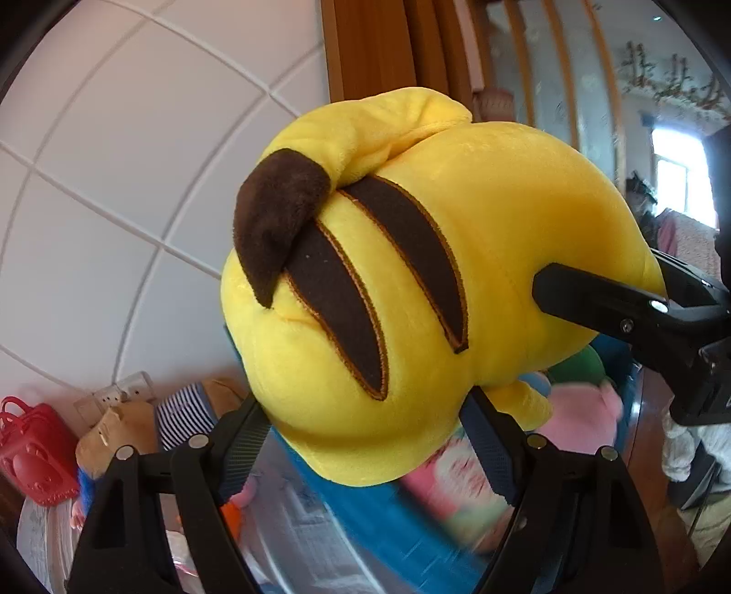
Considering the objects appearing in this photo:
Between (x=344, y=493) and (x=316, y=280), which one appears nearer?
(x=316, y=280)

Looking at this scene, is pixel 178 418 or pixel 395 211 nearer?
pixel 395 211

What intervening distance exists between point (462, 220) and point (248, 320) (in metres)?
0.077

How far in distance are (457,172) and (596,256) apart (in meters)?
0.068

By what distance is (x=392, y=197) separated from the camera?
8.4 centimetres

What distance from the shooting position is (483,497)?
5.80 inches

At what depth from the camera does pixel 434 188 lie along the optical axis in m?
0.088

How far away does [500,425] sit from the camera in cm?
7.4

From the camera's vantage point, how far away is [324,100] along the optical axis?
56.2cm

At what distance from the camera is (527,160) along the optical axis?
8.0 cm

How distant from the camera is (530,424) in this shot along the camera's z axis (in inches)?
4.44

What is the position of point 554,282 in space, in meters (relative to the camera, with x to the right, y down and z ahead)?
(0.063, -0.009, 0.077)

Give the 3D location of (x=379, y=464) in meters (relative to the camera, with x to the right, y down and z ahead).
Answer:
(0.006, 0.055, 0.089)

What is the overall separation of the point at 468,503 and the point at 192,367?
2.160 ft

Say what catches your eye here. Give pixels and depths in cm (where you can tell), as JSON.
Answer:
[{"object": "big yellow plush toy", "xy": [457, 283], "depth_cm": 7.9}, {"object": "red toy bag", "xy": [32, 453]}, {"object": "striped shirt", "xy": [185, 415], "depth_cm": 47.7}]

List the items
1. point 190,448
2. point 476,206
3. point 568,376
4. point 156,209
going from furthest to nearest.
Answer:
1. point 156,209
2. point 568,376
3. point 476,206
4. point 190,448

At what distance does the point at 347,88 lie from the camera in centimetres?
48.0

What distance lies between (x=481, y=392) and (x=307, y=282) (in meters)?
0.070
